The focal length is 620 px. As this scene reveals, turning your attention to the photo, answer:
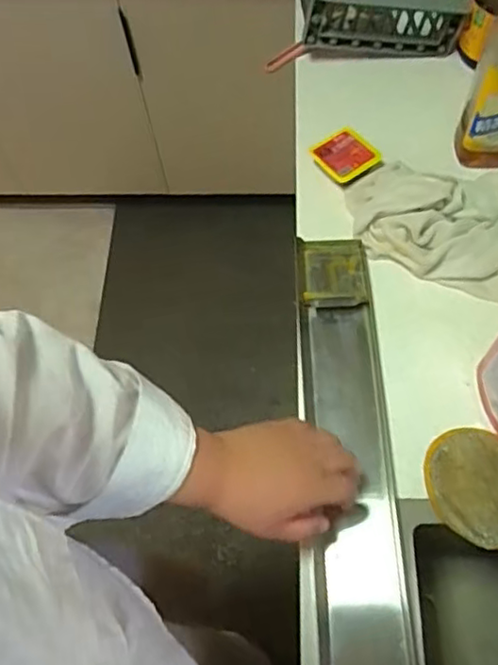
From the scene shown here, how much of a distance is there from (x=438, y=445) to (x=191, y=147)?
3.704ft

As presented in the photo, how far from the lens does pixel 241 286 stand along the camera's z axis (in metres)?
1.537

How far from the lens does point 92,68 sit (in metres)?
1.298

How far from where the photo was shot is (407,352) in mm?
677

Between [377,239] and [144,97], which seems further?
[144,97]

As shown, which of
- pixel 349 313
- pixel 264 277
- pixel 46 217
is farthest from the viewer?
pixel 46 217

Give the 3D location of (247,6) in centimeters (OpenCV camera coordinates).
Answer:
(-0.3, -60.3, 111.5)

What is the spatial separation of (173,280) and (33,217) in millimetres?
556

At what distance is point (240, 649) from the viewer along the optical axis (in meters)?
0.862

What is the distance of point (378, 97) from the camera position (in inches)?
36.81

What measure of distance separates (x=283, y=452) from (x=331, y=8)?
24.28 inches

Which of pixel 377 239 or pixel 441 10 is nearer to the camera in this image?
pixel 377 239

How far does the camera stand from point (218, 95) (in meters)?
1.359

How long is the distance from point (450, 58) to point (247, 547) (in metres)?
1.024

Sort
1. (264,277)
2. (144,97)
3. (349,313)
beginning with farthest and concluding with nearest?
1. (264,277)
2. (144,97)
3. (349,313)

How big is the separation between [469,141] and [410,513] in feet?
1.470

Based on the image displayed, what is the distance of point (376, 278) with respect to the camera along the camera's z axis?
2.337 ft

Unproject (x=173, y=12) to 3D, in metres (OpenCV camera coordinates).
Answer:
(-0.142, -0.599, 1.139)

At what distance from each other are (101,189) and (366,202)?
109.3 cm

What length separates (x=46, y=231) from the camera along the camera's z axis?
184.6 cm

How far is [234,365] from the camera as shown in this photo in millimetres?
1640

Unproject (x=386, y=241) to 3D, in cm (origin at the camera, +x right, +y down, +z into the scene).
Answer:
(15.9, -10.6, 70.9)

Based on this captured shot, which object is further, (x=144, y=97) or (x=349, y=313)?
(x=144, y=97)
